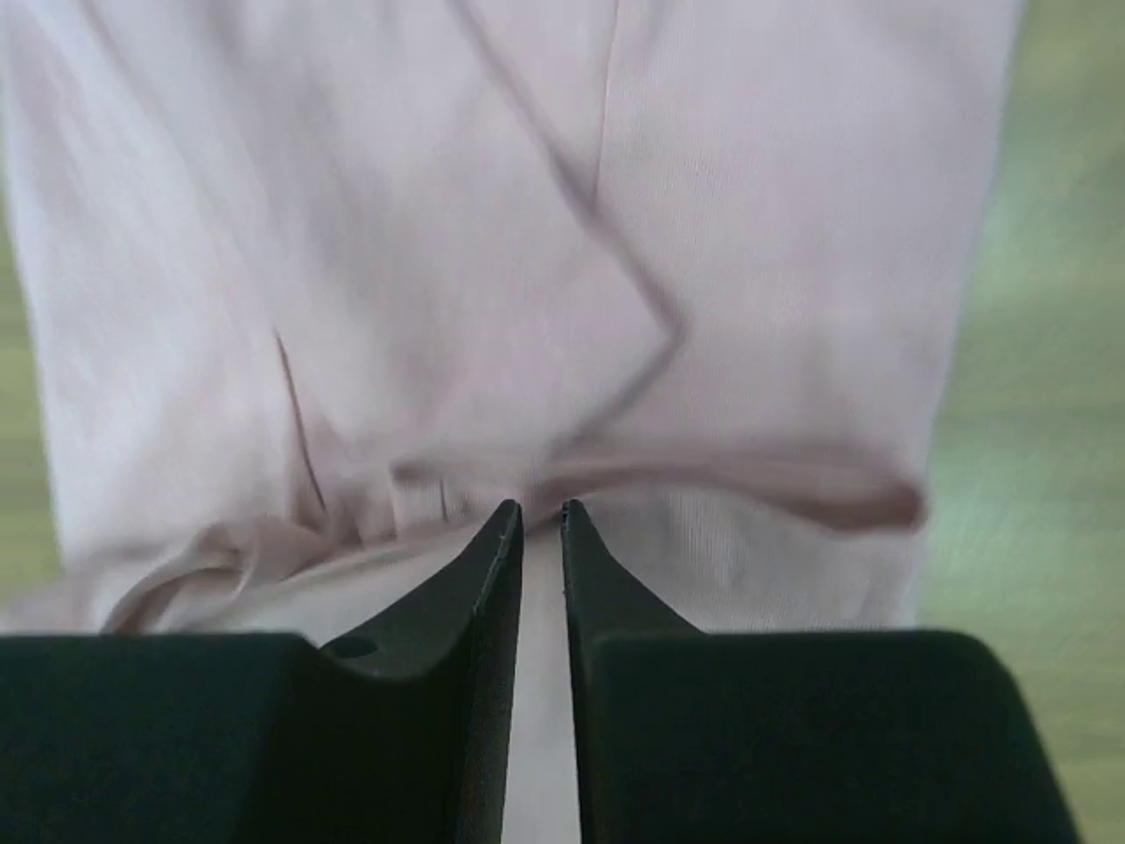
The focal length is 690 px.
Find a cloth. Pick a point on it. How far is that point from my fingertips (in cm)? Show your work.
Where the fingertips would meet: at (539, 517), depth ≈ 14.9 cm
Cloth: at (380, 268), depth ≈ 16.9 cm
Forward = object depth - fingertip depth = 16.9 - 14.9 = 2.0 cm
Right of the fingertips ≈ -4.0 cm
Down from the fingertips ≈ -5.8 cm
Straight-line distance = √(forward² + right² + down²) = √(2.0² + (-4.0)² + (-5.8)²) = 7.3 cm
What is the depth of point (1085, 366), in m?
0.147
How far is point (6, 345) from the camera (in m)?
0.204
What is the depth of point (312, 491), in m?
0.181
